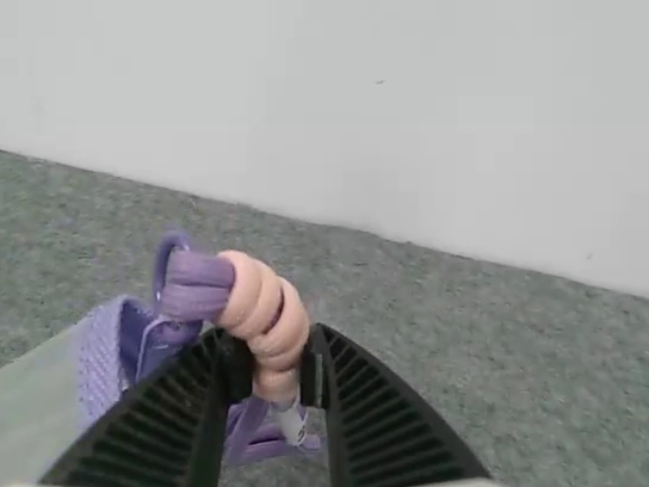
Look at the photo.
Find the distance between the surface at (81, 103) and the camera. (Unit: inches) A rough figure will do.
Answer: Somewhere near 16 in.
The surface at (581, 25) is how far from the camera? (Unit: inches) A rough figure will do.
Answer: The depth is 15 in.
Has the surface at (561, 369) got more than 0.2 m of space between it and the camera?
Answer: Yes.
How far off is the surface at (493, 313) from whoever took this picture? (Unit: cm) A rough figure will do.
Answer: 44 cm, roughly.
